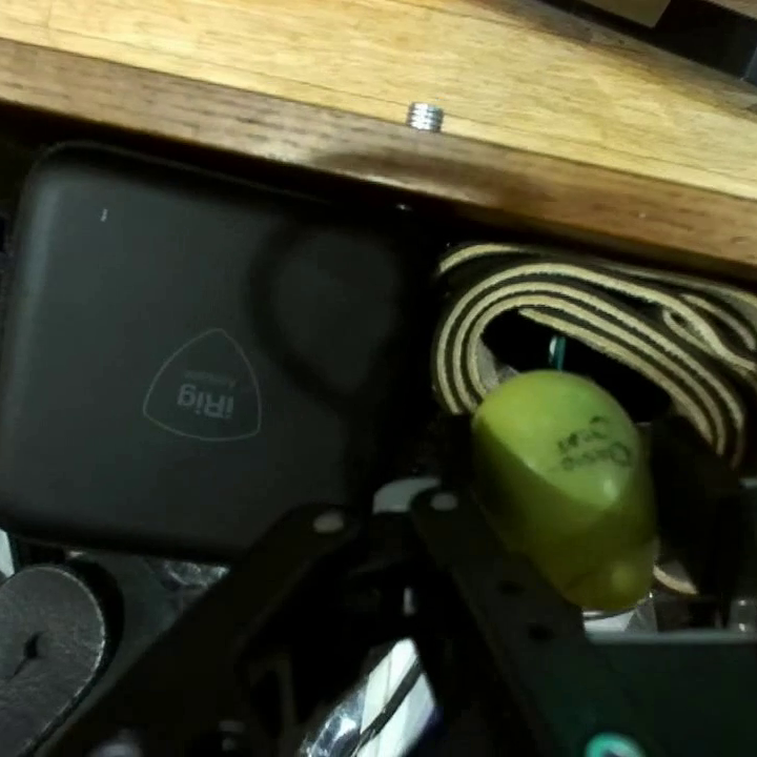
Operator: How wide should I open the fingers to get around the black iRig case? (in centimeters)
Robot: 12.4 cm
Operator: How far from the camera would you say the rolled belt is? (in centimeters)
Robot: 23.8 cm
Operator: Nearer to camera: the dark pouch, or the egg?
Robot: the egg
